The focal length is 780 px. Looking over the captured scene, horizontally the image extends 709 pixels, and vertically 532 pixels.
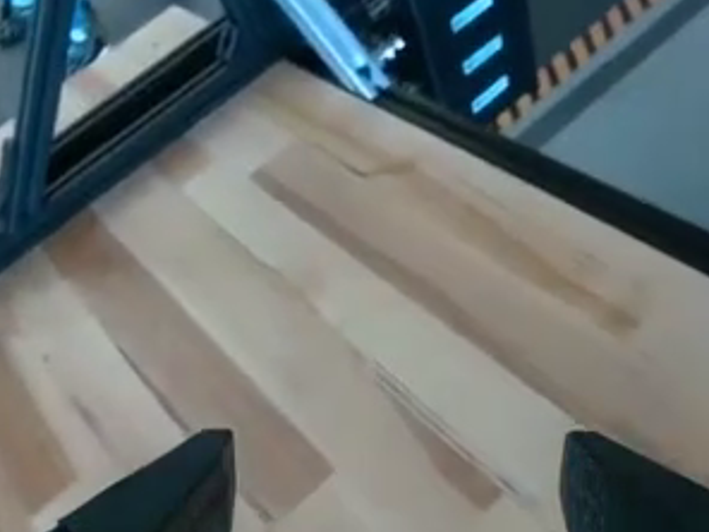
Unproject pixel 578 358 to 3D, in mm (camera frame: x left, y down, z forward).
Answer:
(-98, 41, 339)

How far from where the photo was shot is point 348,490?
33.2 centimetres

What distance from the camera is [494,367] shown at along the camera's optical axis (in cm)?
35.0

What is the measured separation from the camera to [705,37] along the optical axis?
1302 mm

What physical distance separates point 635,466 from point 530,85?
25.99 inches

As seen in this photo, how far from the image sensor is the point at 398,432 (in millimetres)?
343

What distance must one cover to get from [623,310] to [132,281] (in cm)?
28.3

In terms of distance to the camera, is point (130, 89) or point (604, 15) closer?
point (130, 89)

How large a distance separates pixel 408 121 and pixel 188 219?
0.494ft

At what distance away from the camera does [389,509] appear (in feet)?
1.048

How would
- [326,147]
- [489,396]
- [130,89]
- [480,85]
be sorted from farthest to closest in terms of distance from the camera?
[480,85] > [130,89] > [326,147] > [489,396]

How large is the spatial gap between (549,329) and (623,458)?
26.5 centimetres

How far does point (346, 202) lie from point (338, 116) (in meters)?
0.083

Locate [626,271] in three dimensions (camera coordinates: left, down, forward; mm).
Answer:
(-125, 3, 361)

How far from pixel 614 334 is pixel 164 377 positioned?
228mm

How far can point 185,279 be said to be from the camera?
0.457 m

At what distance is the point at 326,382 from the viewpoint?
37.4 centimetres

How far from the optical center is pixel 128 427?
1.293 ft

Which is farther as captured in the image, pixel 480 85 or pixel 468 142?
pixel 480 85

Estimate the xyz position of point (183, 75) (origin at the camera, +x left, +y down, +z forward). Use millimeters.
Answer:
(127, -140, 588)

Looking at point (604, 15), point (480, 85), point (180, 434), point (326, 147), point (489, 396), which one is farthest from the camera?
point (604, 15)

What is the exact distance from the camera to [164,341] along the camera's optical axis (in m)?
0.428

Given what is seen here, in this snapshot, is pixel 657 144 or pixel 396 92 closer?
pixel 396 92
